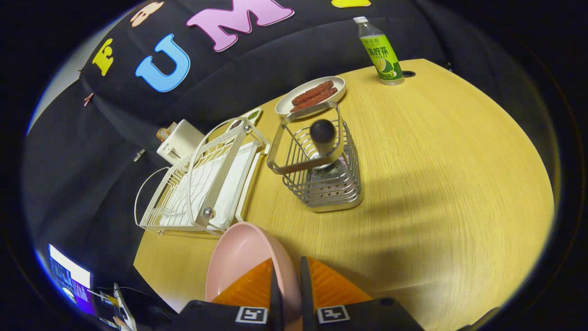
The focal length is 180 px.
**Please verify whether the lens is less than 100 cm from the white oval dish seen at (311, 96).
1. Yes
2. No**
1

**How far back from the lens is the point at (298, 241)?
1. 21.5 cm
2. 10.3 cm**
1

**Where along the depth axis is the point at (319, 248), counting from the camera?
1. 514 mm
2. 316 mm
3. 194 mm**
3

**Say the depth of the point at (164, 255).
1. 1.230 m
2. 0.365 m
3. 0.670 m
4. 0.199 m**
2

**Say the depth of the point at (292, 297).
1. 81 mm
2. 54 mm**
1

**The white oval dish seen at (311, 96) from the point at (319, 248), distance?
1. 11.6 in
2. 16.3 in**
2

